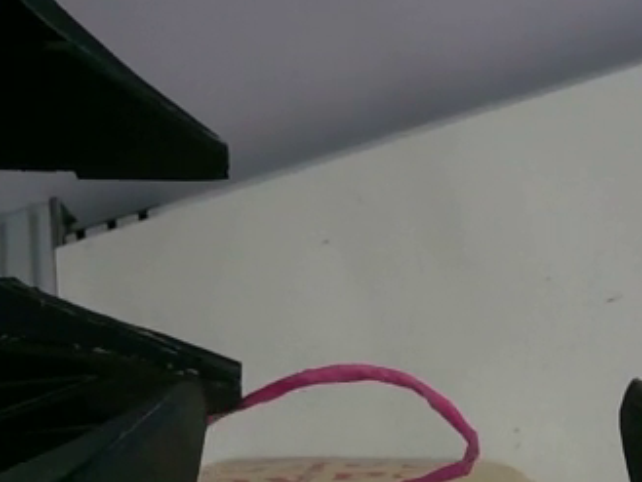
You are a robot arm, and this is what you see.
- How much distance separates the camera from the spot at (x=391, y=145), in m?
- 0.683 m
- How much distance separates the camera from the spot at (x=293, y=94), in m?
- 0.678 m
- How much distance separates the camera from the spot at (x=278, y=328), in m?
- 0.607 m
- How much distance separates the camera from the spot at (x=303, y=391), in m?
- 0.573 m
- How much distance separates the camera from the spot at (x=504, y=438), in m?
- 0.518 m
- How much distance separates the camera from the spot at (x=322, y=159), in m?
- 0.708 m
